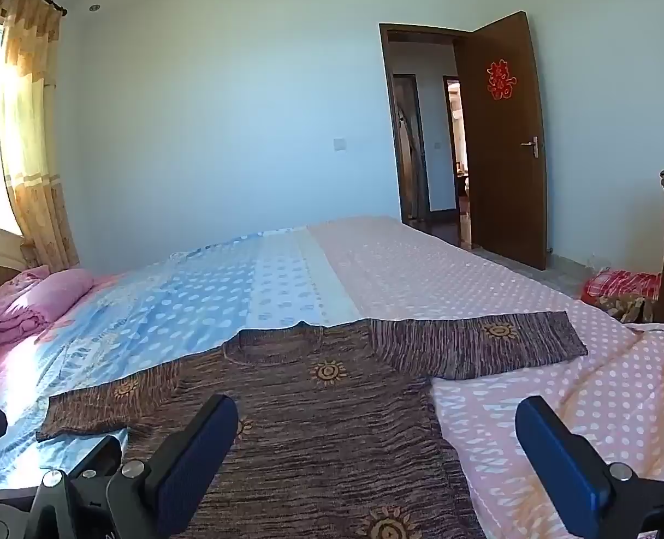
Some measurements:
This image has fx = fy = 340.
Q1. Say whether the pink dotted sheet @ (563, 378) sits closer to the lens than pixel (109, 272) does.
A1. Yes

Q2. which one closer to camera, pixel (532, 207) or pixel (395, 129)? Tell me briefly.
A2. The nearer to the camera, of pixel (532, 207) and pixel (395, 129), is pixel (532, 207).

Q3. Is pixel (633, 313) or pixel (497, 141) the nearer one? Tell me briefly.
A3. Looking at pixel (633, 313) and pixel (497, 141), what sits nearer the lens is pixel (633, 313).

